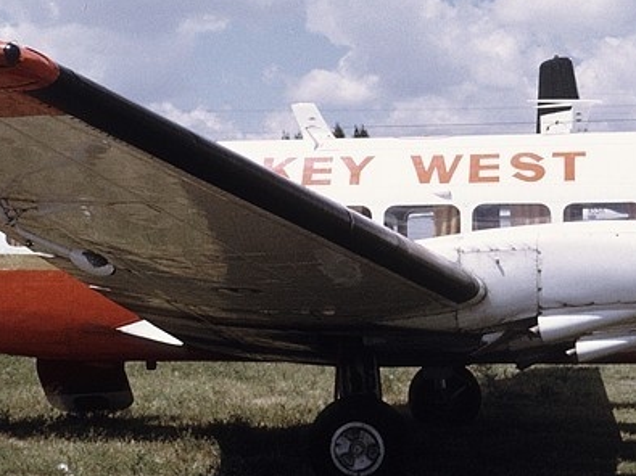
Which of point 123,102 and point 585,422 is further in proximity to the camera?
point 585,422

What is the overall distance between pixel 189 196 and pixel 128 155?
69 cm

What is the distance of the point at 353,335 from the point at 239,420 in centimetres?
340

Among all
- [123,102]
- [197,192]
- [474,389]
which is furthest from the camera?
[474,389]

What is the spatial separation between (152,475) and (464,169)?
3888 mm

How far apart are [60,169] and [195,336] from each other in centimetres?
408

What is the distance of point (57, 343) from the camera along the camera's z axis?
1017cm

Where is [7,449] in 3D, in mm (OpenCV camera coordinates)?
(-2680, 1823, 9690)

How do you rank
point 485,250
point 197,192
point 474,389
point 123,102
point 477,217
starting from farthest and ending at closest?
point 474,389 > point 477,217 > point 485,250 > point 197,192 > point 123,102

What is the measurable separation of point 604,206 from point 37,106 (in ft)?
21.1

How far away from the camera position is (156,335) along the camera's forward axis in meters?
9.87

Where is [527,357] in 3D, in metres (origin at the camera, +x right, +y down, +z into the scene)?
(1.70, 0.97, 9.09)

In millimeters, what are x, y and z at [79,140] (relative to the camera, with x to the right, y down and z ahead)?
(-1108, -454, 5178)

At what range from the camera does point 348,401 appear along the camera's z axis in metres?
8.30

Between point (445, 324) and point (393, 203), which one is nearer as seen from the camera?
point (445, 324)

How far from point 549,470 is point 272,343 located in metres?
2.52

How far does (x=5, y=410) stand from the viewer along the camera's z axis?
11.9 m

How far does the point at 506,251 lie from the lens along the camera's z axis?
7785 millimetres

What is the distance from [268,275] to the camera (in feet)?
23.9

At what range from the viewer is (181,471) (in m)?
8.85

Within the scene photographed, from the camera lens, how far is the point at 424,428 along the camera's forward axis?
11260mm

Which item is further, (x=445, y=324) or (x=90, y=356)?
(x=90, y=356)

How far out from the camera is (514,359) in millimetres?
9096
